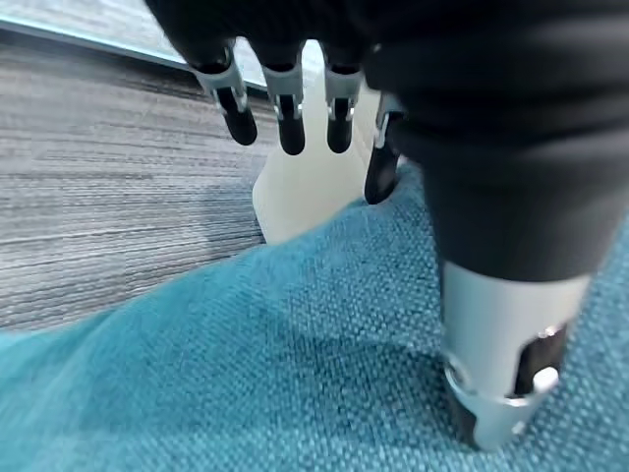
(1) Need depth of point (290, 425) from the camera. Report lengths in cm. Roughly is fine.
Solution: 8 cm.
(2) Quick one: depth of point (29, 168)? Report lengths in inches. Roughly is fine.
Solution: 22 in.
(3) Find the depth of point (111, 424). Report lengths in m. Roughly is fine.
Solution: 0.11 m.
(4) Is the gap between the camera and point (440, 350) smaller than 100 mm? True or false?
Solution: True.
